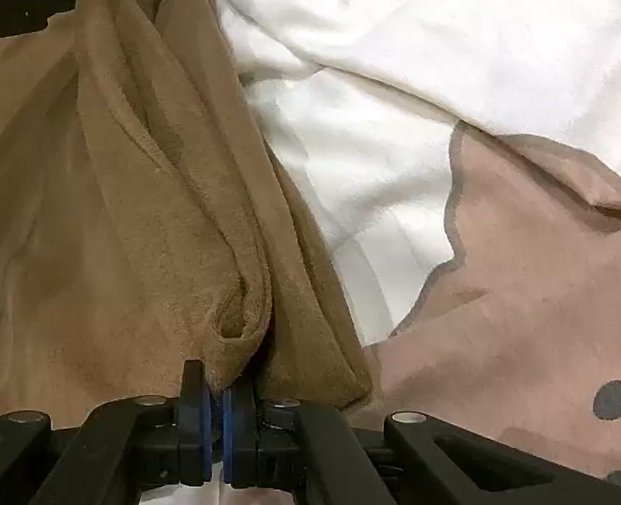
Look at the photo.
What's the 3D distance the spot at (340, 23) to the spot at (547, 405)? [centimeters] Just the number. 14.3
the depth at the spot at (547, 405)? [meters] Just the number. 0.133
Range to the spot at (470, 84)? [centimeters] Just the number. 15.7
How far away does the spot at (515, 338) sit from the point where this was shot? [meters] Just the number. 0.141
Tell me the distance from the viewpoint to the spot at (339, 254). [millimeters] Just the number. 184
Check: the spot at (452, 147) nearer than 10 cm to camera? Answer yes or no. No.
